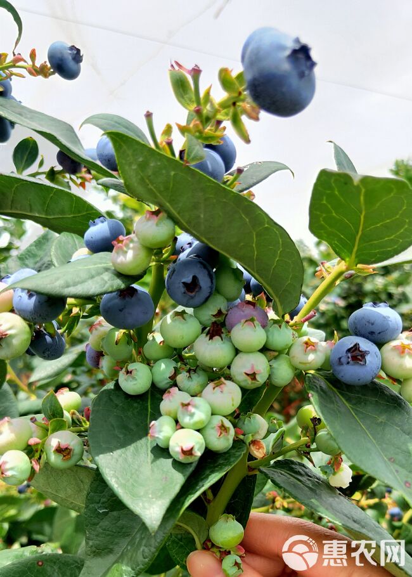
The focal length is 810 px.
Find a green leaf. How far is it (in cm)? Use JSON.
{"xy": [212, 216], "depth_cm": 18.1}
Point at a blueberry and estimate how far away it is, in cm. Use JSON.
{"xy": [278, 71], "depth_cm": 16.4}
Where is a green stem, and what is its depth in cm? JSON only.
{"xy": [322, 290], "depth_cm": 21.0}
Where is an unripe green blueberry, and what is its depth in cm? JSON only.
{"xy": [214, 347], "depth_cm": 19.2}
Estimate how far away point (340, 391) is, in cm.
20.9
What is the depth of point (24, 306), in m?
0.195
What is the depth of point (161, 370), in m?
0.200
